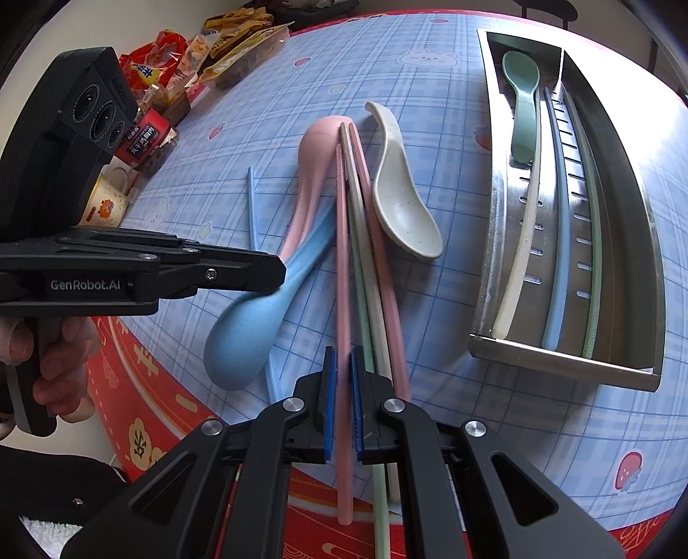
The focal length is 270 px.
**Question:** Using depth, how far is the pink chopstick at [341, 240] from the red tin at [145, 142]?
**Answer:** 38.7 centimetres

**Question:** the beige spoon at [399, 193] or the red tin at [145, 142] nearer to camera
**Answer:** The beige spoon

**Question:** How far are the beige spoon at [399, 193] and the green spoon at [522, 107] from each other?
**Answer:** 11.7 centimetres

**Question:** Please report the distance between the lens and the pink chopstick at [341, 240].
**Answer:** 13.8 centimetres

**Question:** Is the spot at pixel [518, 156] more in the foreground than the spot at pixel [497, 370]? Yes or no?
**Answer:** No

